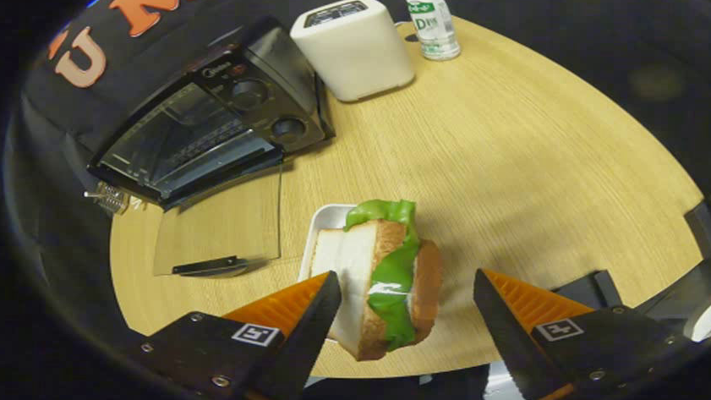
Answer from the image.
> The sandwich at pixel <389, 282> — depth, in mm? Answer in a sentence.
The depth of the sandwich at pixel <389, 282> is 127 millimeters.
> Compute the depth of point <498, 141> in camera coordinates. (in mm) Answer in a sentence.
From the viewpoint of this photo, point <498, 141> is 262 millimeters away.
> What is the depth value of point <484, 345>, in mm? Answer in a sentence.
Relative to the camera, point <484, 345> sits at a depth of 184 millimeters.
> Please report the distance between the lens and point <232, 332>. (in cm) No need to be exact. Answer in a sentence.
From the lens, point <232, 332> is about 8 centimeters away.
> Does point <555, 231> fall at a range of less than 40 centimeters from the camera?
Yes
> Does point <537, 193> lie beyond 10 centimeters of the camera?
Yes
